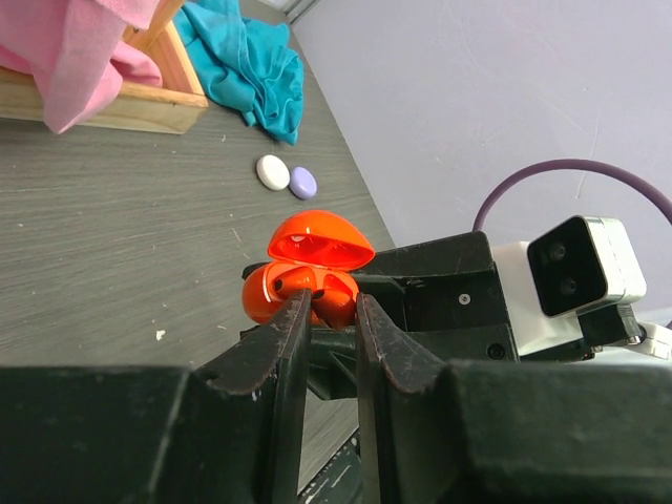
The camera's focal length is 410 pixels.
The distance between the camera and the spot at pixel (62, 183) comes out to 13.2 inches.
The 3D distance between the spot at pixel (50, 203) and the spot at pixel (498, 295) comes to 13.1 inches.
The camera sees the spot at pixel (50, 203) at a depth of 12.6 inches.
Between the spot at pixel (46, 111) and the spot at pixel (442, 75), the nearer to the camera turns out to be the spot at pixel (46, 111).
